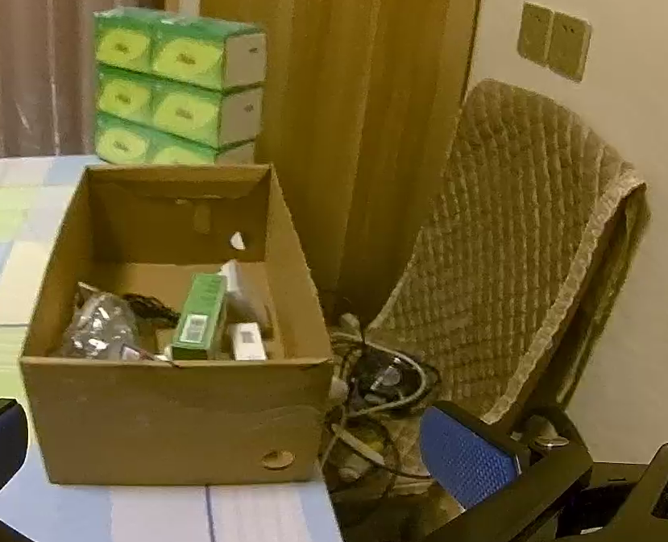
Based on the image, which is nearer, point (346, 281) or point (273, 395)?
point (273, 395)

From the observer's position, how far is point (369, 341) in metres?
1.17

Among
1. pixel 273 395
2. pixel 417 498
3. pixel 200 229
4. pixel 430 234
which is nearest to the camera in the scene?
pixel 273 395

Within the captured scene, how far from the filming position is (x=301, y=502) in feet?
1.47

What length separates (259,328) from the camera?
621 millimetres

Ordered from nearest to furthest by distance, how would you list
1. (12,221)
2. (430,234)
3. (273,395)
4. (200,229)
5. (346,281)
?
1. (273,395)
2. (200,229)
3. (12,221)
4. (430,234)
5. (346,281)

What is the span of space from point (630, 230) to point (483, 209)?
11.23 inches

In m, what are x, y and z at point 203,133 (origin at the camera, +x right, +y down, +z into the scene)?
(-0.176, -0.189, 0.800)

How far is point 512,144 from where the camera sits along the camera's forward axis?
895mm

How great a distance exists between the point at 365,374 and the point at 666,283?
538mm

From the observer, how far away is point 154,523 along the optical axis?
409 millimetres

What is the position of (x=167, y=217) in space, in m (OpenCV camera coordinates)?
(-0.189, -0.061, 0.670)

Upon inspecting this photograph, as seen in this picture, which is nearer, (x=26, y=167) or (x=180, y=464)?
(x=180, y=464)

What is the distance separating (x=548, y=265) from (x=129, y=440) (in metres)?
0.61

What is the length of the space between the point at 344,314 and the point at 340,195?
0.753 feet

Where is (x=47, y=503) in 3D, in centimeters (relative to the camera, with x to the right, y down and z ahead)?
(-21.2, 18.2, 40.1)

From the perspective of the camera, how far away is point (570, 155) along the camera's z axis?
2.525 feet

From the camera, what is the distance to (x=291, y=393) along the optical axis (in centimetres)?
40.7

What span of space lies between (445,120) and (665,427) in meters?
0.69

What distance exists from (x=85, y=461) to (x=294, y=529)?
0.545 feet

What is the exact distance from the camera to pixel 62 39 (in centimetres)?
154.1

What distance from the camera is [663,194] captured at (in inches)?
26.79

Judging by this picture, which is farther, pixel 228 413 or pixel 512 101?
pixel 512 101
